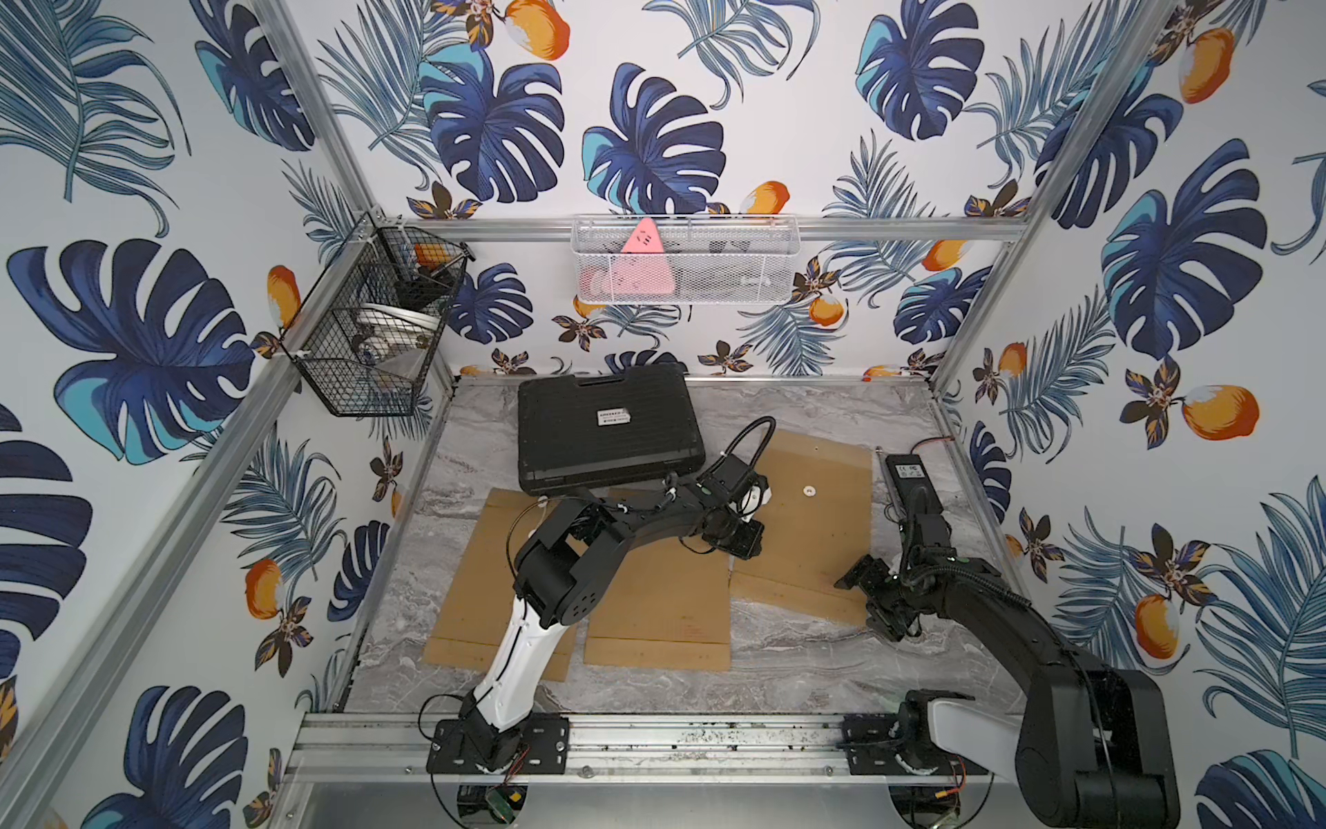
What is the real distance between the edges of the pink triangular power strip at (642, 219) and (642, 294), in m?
0.130
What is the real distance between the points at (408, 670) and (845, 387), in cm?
105.7
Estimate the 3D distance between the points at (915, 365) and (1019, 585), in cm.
54.8
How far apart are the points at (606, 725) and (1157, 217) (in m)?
1.072
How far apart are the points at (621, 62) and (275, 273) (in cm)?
58.2
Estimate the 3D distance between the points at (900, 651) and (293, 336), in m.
1.054
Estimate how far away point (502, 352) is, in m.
1.234
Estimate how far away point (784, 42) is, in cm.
74.3
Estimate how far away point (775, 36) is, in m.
0.736
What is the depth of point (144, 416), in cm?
53.7
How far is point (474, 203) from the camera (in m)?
0.934
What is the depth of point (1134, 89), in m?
0.755
